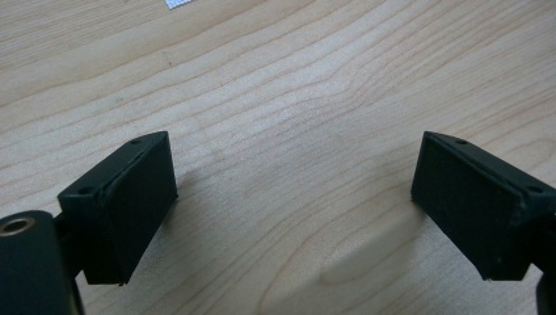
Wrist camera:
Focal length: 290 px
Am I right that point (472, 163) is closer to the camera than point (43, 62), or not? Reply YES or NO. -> YES
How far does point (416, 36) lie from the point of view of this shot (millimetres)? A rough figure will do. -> 152 millimetres
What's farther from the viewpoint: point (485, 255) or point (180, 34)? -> Point (180, 34)
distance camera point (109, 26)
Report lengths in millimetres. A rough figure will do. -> 136 millimetres
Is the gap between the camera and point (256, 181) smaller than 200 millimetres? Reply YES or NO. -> YES
